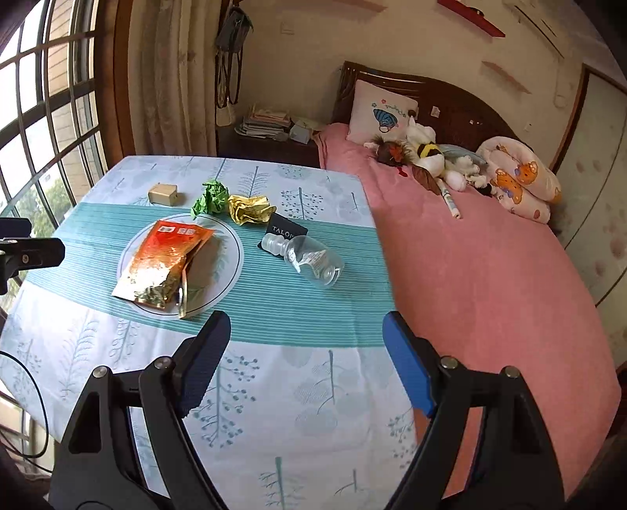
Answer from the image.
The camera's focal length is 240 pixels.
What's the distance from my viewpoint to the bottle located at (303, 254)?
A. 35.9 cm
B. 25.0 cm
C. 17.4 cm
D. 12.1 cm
A.
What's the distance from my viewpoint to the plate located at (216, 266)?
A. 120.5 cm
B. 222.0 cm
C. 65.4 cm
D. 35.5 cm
D.
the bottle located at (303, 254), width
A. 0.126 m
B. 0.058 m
B.
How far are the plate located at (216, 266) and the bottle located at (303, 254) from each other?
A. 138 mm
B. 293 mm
A.
